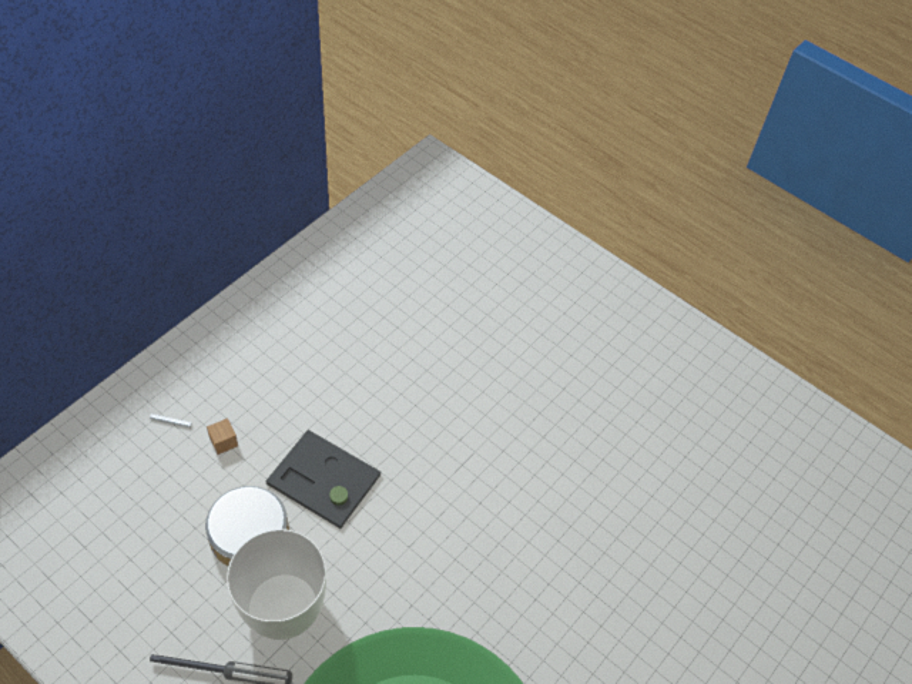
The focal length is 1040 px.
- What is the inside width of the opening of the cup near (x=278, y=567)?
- 9.2 centimetres.
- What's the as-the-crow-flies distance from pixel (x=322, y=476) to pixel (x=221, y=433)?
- 12.2 centimetres.
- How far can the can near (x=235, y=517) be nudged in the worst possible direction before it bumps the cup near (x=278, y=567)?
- 0.9 centimetres.
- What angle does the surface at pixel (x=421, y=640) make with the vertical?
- 61°.
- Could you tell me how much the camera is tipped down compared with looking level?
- 54°.
